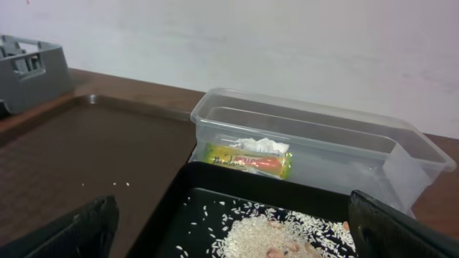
In the comparison of the black tray located at (215,175) and the wrapper located at (247,158), the gripper's nearest is the black tray.
